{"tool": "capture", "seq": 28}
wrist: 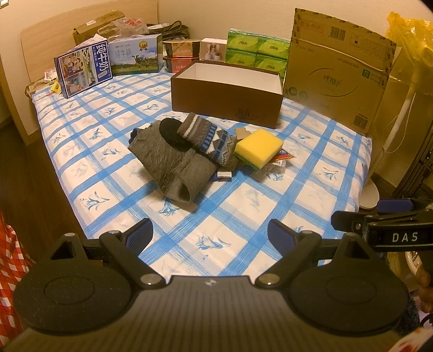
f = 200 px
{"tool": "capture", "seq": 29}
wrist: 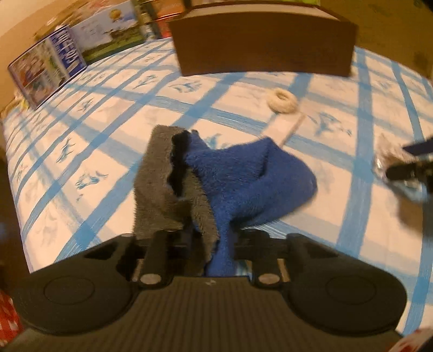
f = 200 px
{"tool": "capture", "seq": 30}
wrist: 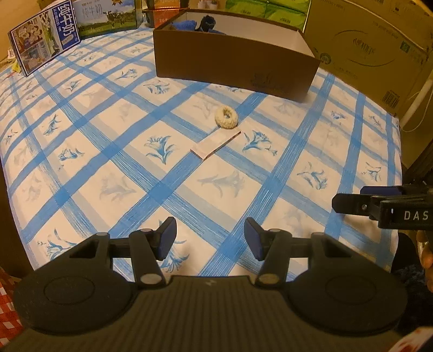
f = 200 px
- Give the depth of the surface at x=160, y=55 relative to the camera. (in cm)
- Around 37.1cm
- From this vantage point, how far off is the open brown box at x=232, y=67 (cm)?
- Around 37.2cm
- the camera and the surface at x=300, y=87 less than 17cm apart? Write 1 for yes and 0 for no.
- 0
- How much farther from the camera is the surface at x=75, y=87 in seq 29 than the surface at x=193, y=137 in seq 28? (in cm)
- 10.1cm
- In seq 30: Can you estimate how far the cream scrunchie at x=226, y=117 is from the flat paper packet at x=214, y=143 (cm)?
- Around 6.7cm
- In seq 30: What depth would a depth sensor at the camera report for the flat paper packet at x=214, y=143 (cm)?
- Around 31.4cm
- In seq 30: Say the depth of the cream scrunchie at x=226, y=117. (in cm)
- Around 35.1cm
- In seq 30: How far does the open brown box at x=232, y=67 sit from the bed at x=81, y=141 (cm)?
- Around 32.5cm
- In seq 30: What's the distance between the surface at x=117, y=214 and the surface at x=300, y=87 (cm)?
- Around 41.4cm
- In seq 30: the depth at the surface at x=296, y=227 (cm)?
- Around 25.3cm
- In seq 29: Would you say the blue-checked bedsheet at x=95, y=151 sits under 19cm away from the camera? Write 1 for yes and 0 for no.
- 0
